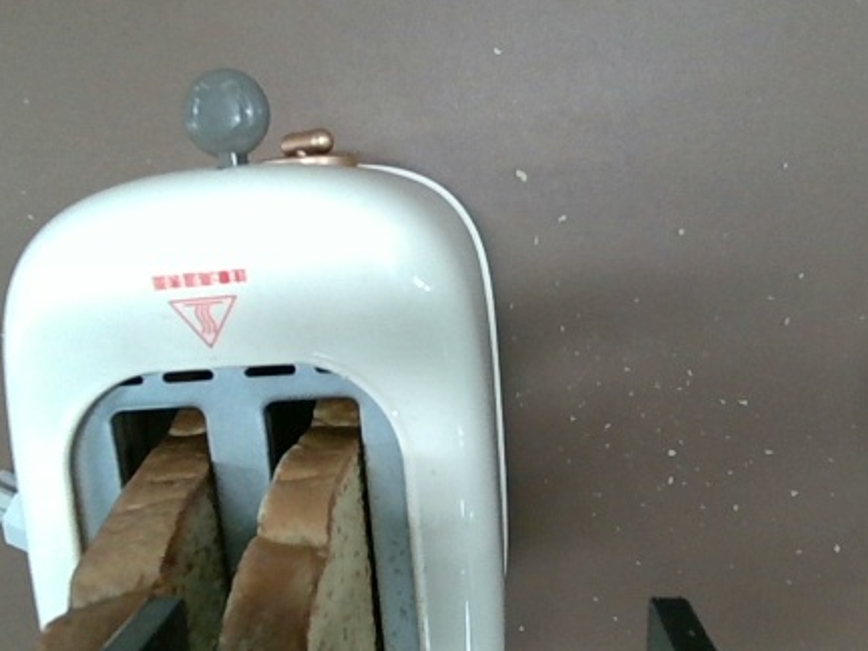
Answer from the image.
### Retreating from the toaster at pixel (x=426, y=290): gripper down or up in the image?
down

### Quick one: left or right to back the gripper off from the bread slice at pixel (x=304, y=631)?
right

### Which vertical direction in the image is the toaster at pixel (x=426, y=290) from the bread slice at pixel (x=304, y=631)? Answer up or down.
up

